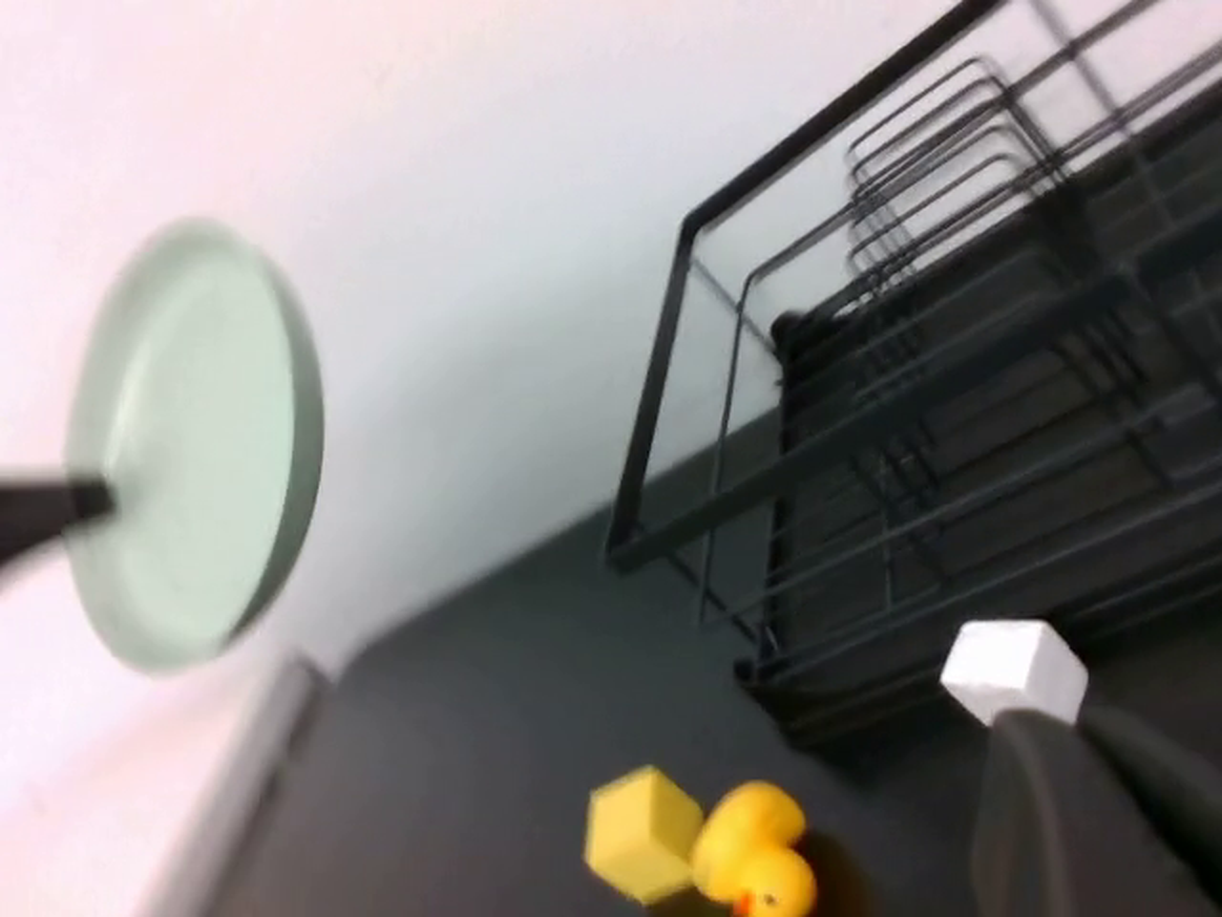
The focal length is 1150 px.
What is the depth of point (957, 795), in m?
0.41
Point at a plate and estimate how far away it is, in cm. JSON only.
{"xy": [197, 409], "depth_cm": 46.9}
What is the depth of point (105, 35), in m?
0.65
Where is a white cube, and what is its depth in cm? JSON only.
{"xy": [1003, 663], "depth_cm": 41.2}
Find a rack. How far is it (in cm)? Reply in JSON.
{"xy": [999, 405], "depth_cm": 51.8}
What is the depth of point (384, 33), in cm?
63.3
